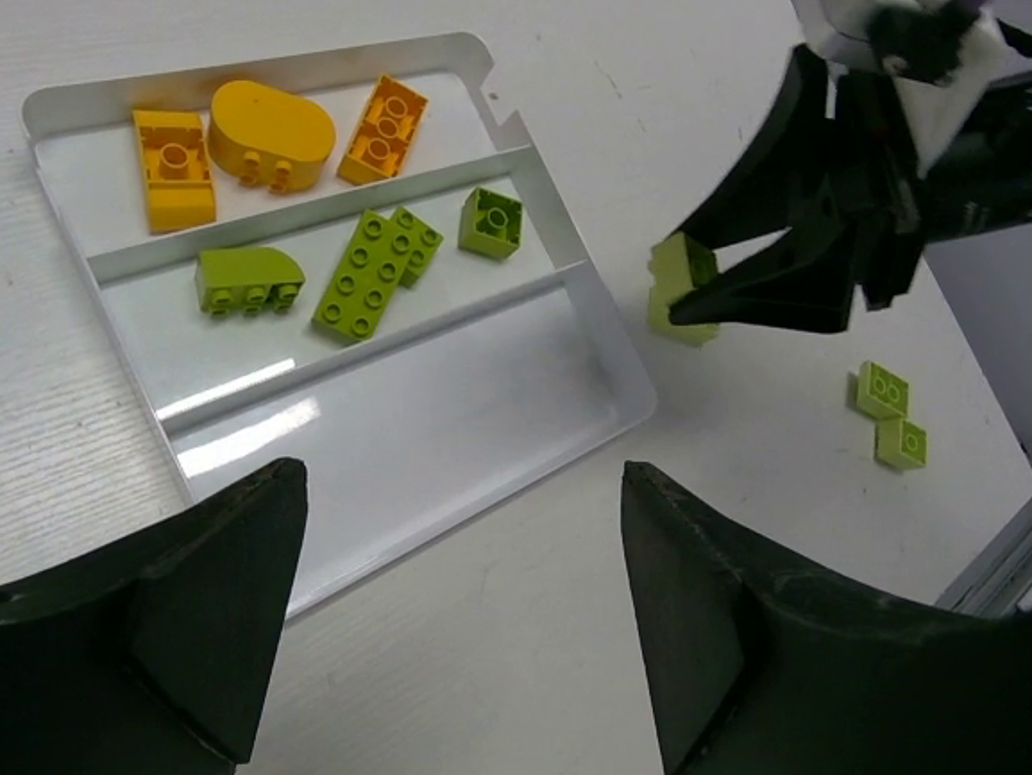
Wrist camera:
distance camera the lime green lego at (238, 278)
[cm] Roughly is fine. The lime green lego at (238, 278) sits about 34 cm away.
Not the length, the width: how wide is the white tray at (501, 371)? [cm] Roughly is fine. I'd put it at 27 cm.
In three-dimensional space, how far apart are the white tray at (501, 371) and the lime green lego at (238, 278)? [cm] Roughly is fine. 16 cm
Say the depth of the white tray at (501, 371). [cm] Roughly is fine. The camera is 42 cm from the white tray at (501, 371).
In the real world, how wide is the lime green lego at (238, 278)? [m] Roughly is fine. Probably around 0.03 m.
